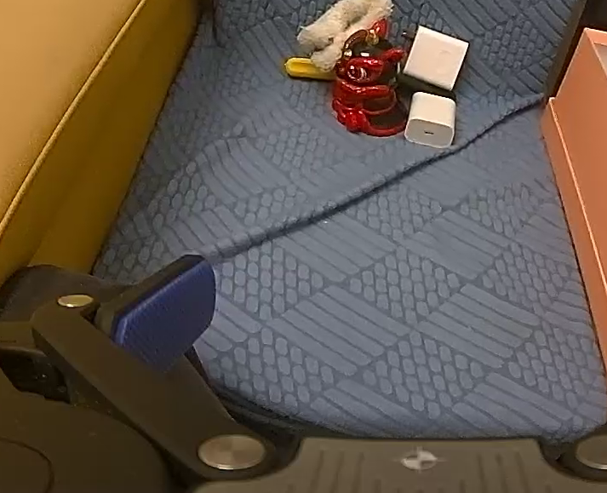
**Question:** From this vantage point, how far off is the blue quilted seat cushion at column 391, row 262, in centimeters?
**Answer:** 47.6 cm

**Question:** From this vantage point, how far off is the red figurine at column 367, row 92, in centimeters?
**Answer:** 53.3 cm

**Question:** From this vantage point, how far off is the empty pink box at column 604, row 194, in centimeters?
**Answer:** 45.3 cm

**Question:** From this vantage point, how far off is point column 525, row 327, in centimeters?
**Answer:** 44.8 cm

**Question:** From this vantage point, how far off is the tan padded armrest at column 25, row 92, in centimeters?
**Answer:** 33.5 cm

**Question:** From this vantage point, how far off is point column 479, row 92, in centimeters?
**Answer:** 61.6 cm

